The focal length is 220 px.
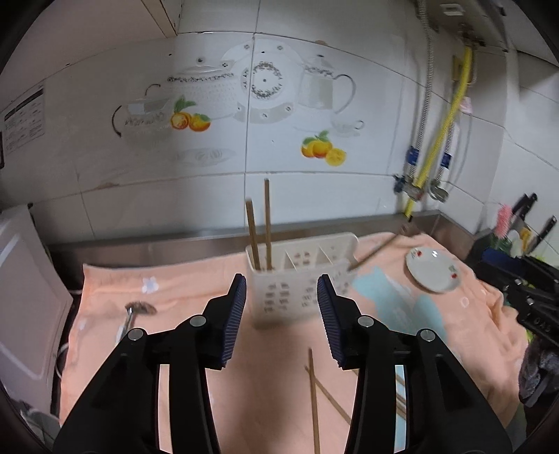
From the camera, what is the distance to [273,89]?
0.30m

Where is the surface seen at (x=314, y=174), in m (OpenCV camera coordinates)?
(0.063, -0.101, 0.409)

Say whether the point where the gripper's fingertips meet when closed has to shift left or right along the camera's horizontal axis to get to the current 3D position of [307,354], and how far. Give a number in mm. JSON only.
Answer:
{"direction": "right", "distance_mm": 43}

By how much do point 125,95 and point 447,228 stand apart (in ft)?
2.96

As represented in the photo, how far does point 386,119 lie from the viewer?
38.6 centimetres

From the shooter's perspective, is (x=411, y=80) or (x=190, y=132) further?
(x=411, y=80)

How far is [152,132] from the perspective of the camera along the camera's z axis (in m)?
0.28

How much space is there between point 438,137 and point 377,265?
0.37 meters

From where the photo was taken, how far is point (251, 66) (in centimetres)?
26.9

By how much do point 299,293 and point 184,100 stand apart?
0.35m

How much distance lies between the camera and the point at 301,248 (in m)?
0.36

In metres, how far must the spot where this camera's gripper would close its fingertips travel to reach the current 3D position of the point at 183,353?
0.08

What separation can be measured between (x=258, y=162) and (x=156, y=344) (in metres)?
0.34

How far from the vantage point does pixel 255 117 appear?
0.32 meters

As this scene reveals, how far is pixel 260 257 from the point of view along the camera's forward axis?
329mm

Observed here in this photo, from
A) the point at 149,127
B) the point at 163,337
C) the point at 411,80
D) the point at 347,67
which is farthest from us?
the point at 411,80

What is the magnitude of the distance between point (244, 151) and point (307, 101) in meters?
0.14

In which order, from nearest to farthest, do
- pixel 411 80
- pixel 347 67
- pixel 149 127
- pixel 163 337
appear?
pixel 163 337 < pixel 149 127 < pixel 347 67 < pixel 411 80

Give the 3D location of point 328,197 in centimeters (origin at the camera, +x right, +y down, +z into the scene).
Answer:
(9.9, -6.1, 44.8)

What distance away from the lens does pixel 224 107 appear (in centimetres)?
29.5

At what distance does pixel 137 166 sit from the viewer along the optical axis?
29.4cm

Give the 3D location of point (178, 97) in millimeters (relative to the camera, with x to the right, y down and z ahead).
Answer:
(-159, -198, 261)

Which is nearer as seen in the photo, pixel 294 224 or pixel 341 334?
pixel 341 334

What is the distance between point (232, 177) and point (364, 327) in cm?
33.7

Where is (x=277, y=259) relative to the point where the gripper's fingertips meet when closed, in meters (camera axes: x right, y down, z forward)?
(-0.007, 0.019, 0.215)

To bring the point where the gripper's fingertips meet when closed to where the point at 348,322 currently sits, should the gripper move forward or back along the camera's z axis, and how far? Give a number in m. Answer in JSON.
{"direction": "back", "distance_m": 0.051}

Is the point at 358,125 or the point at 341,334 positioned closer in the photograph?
the point at 341,334
